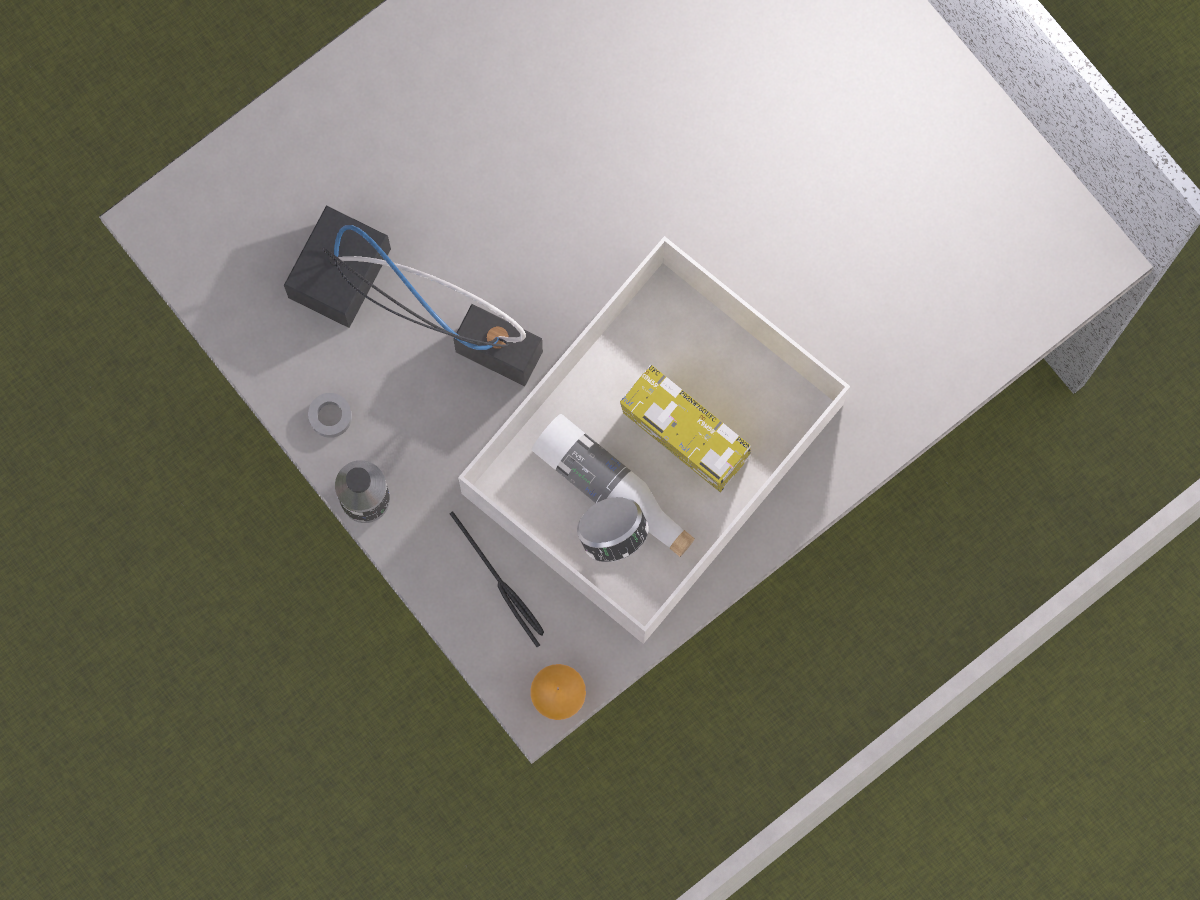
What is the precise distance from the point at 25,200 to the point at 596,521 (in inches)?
54.71

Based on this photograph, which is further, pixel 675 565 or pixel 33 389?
pixel 33 389

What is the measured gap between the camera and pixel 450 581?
4348 millimetres

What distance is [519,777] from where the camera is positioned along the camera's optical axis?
5.087 metres

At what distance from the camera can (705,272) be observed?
169.27 inches

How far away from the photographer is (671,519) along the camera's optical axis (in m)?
4.325

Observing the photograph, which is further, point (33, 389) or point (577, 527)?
point (33, 389)

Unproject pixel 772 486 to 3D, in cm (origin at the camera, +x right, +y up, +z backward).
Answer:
(21.8, -4.6, -433.5)

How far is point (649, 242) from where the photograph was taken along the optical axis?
442.9 centimetres

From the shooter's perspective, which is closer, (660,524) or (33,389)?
(660,524)

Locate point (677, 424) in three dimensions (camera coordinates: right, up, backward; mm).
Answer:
(96, 32, -4276)

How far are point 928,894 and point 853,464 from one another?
3.100 ft

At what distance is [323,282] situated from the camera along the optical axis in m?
4.340

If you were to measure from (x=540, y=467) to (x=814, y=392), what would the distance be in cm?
36.3

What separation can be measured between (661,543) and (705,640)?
791mm

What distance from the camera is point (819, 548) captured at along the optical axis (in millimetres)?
5151

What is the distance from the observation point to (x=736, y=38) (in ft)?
14.697
